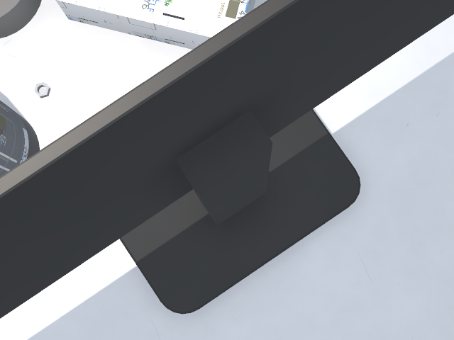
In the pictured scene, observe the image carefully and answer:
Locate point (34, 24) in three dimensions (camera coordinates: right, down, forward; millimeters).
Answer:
(-190, -144, 816)

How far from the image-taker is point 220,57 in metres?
0.37

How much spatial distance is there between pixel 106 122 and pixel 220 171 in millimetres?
156

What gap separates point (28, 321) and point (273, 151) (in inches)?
11.00

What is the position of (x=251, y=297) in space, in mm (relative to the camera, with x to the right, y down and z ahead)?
(23, 119, 772)

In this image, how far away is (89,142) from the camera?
0.36 meters

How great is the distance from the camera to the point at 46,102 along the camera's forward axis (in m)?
0.80

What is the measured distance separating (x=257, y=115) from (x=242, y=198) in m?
0.16

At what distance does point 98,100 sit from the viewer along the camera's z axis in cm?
80.3

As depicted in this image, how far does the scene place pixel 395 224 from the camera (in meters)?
0.78

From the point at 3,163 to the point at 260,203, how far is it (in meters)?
0.24

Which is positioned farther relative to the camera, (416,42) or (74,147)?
(416,42)

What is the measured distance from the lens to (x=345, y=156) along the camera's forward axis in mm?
778

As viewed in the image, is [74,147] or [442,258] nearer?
[74,147]

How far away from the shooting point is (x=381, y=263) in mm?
773

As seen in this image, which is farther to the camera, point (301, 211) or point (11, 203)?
point (301, 211)

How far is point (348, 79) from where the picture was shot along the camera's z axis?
65.6 cm
